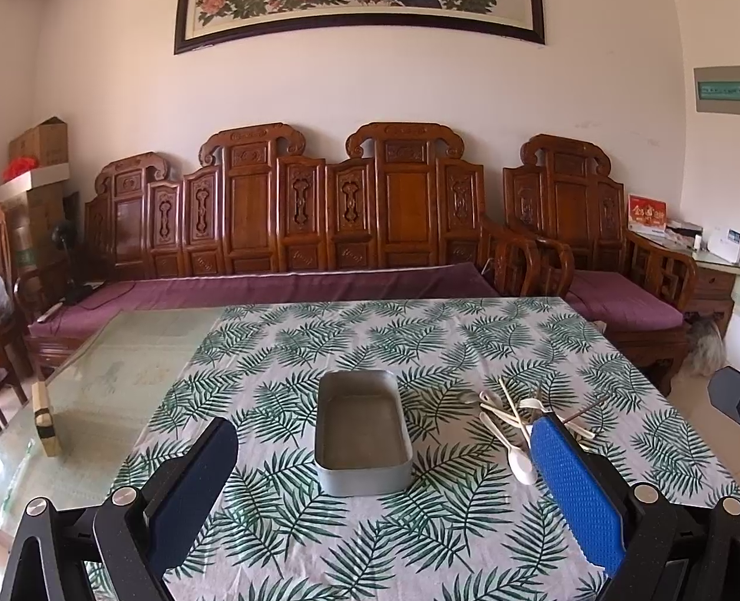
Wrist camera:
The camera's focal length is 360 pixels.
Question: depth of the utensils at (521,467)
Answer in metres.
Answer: Approximately 0.42 meters.

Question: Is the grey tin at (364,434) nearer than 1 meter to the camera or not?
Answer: yes

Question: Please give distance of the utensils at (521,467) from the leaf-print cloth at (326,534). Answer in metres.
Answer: Looks like 0.27 meters.

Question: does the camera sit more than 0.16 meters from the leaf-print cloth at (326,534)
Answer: yes

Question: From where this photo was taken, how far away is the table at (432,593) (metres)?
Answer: Roughly 0.28 meters from the viewpoint.

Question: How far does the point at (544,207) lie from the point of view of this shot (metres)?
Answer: It's 1.53 meters away.

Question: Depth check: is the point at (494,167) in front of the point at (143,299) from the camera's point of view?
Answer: no

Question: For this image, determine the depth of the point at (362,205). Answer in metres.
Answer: Around 1.55 meters.

